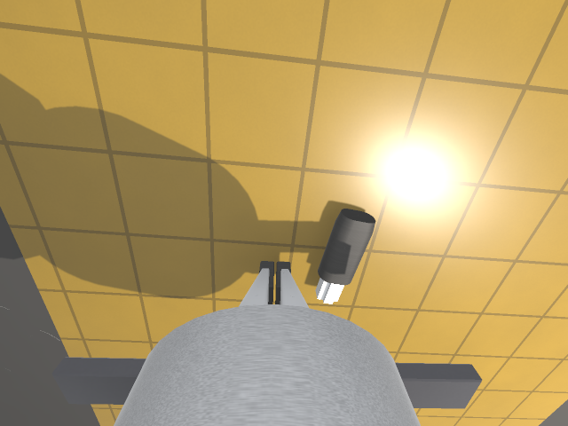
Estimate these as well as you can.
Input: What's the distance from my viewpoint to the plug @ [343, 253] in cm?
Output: 12.4 cm
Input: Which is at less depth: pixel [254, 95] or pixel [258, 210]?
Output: pixel [254, 95]
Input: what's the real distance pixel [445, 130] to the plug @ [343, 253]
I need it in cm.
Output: 6.9 cm
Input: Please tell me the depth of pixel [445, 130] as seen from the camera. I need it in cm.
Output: 11.1 cm
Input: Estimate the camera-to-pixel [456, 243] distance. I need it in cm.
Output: 13.9 cm
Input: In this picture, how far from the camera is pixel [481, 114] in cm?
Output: 10.8 cm
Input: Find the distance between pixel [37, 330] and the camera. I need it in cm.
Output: 16.5 cm
